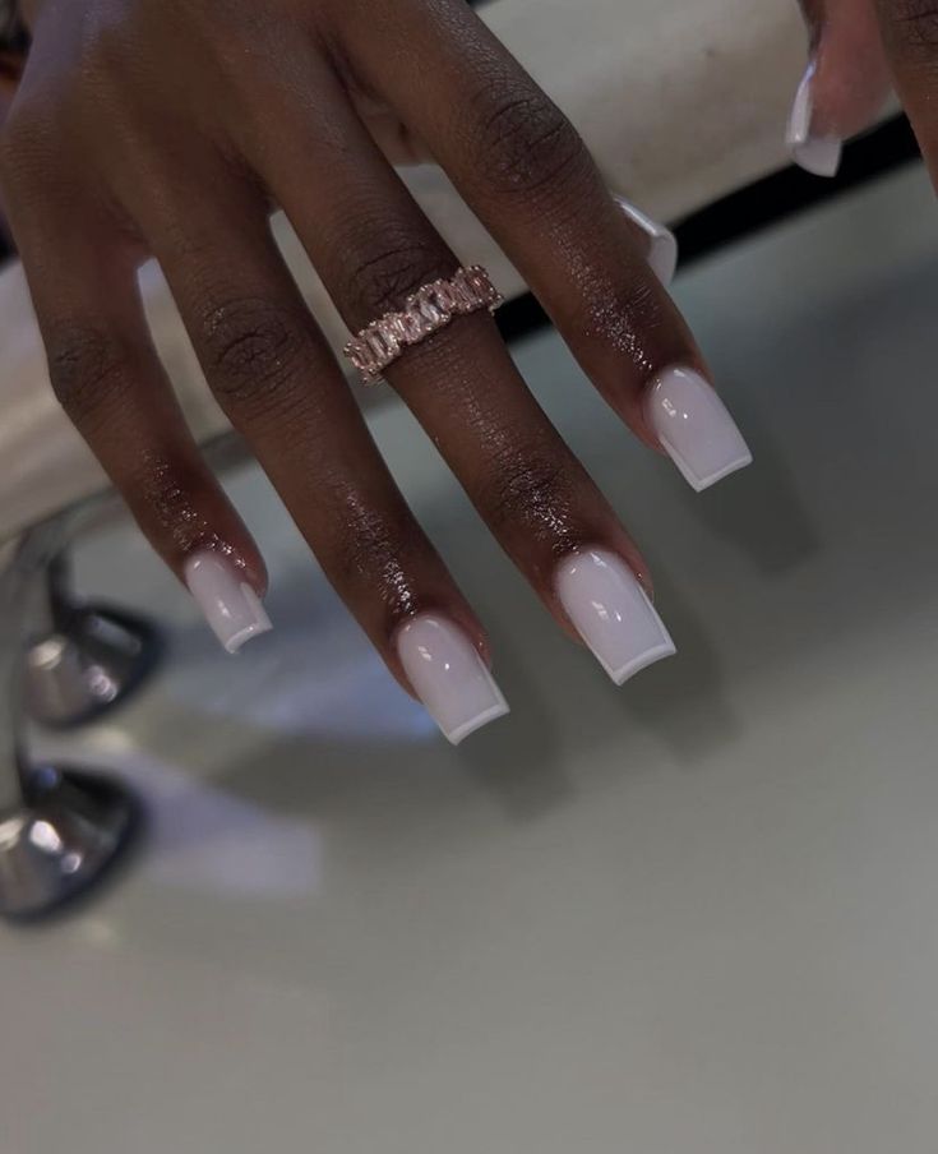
Comparing the spot at pixel 388,945 with the glossy nail @ 611,613, the object at greater depth is the spot at pixel 388,945.
In the real scene, the white acrylic nail @ 449,675 and the glossy nail @ 611,613 are separated by 2 cm, point to point.
In the real scene, the spot at pixel 212,670 and the eternity ring @ 420,319 are separated by 12 cm, point to point.
The camera is separated from the eternity ring @ 420,319 by 24 cm.
